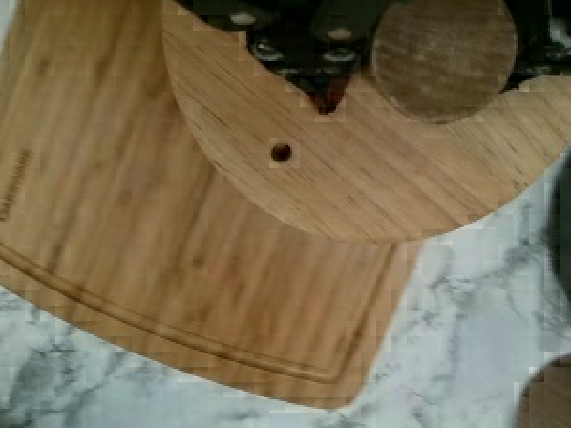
Could you tell me how far apart the spot at (x=65, y=48) and the spot at (x=27, y=411) really are in m? Return JSON.
Answer:
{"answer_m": 0.244}
How far does the camera sit from the spot at (x=44, y=279) in m? Return JSON.
Answer:
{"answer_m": 0.379}
how far away is the spot at (x=287, y=348) from the camera in this shot
Answer in m. Return JSON.
Answer:
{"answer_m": 0.365}
In this photo, does the spot at (x=65, y=48) lie less than 0.2 m from the point the shot was taken from? Return JSON.
Answer:
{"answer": false}
What's the camera's distance to the spot at (x=27, y=411) in m? Return JSON.
Answer:
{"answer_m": 0.404}
Depth of the spot at (x=545, y=333) from the viewer in m? Return JSON.
Answer:
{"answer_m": 0.369}
Estimate the distance from the camera to the spot at (x=113, y=192). Answer in m. Return JSON.
Answer:
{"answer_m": 0.372}
